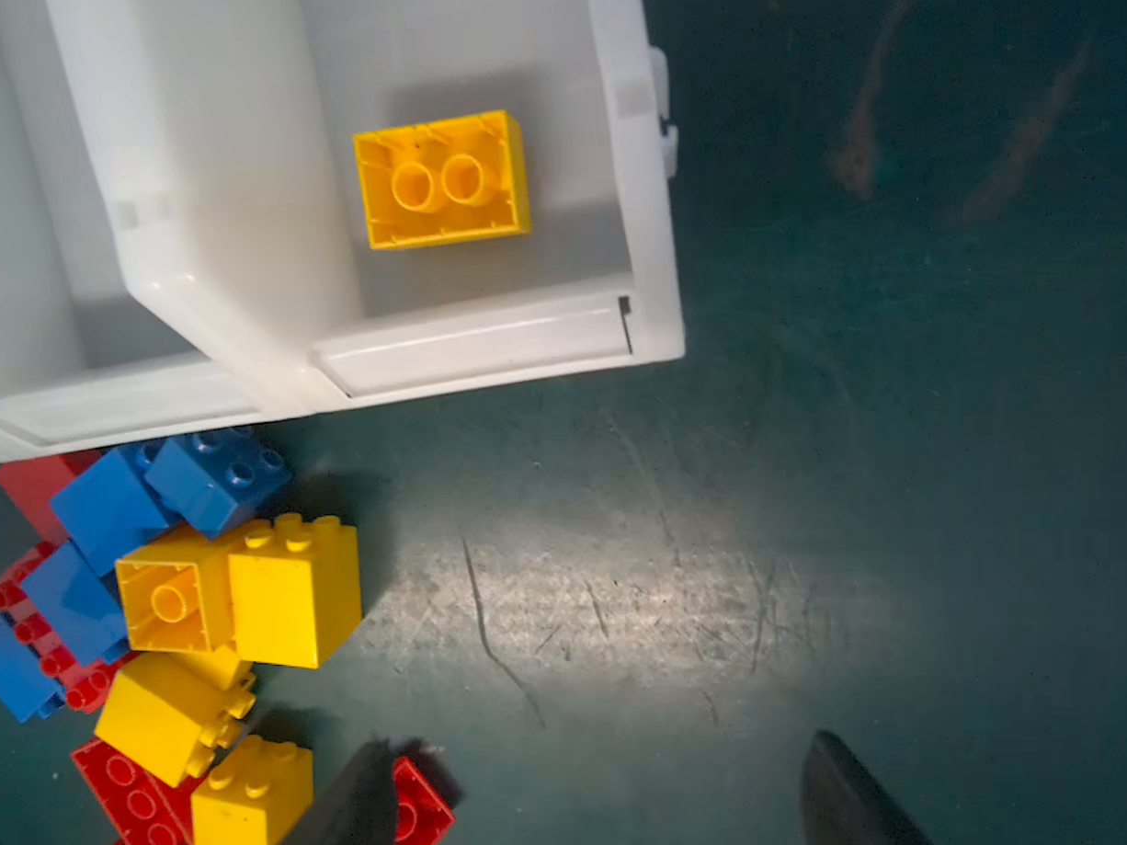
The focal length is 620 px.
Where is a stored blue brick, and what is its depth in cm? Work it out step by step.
Position in the image: (112, 514)
Edges: (97, 463), (153, 539)
Size in the image = √((153 − 97)² + (539 − 463)²) = 94 px
True size ≈ 3.1 cm
Distance from the camera = focal length × true size ÷ size in the image = 620 × 3.1 ÷ 94 = 20.4 cm
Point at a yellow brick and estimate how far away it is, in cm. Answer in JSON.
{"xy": [253, 797], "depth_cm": 24.2}
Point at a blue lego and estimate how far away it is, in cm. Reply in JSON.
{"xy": [216, 475], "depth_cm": 21.4}
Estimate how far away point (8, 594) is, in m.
0.25
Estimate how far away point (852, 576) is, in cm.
21.8
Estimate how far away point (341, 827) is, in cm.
8.0
